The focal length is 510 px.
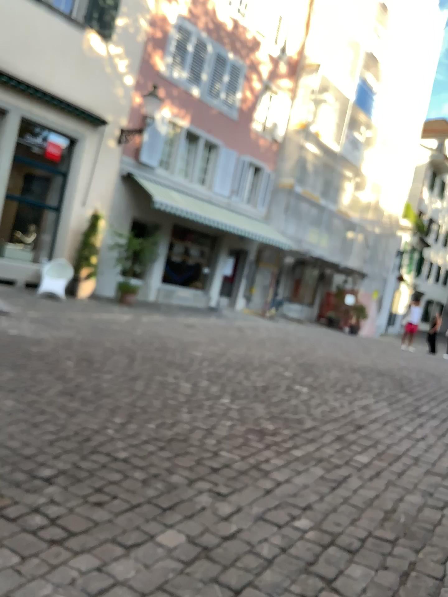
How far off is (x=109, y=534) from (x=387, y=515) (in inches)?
61.5

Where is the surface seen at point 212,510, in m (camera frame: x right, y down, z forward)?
(-0.06, 1.12, 2.59)

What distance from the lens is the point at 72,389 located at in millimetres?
4520

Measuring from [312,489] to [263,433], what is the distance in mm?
1031

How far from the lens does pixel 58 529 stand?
7.29 ft

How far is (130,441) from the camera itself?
136 inches

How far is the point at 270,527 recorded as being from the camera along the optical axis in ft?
8.22

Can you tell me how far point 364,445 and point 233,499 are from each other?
5.81 ft

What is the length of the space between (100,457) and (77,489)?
465 millimetres

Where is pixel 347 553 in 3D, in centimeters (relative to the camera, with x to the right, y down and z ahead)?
(58, 122, 238)

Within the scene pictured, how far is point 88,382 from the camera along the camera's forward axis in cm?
486

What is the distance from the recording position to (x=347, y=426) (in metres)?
4.68

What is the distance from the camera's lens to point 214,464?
10.7 ft

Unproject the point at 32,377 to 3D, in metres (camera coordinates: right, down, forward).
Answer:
(-1.77, 0.80, 4.72)

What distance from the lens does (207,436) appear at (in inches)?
150

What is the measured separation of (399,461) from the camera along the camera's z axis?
384cm
